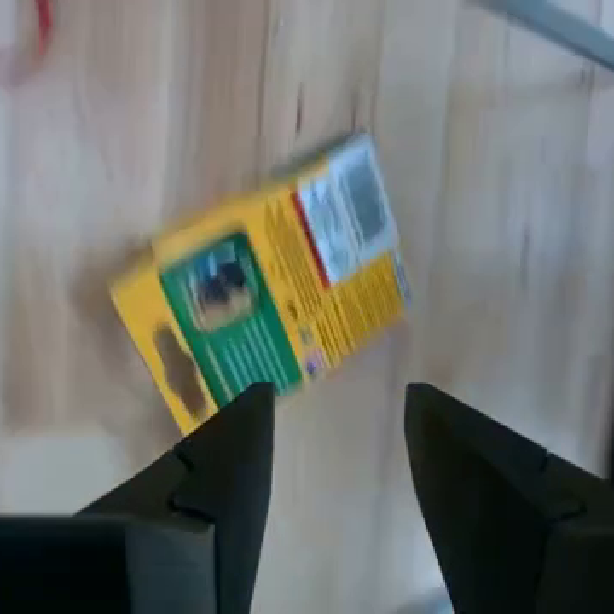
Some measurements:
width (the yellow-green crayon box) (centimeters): 7
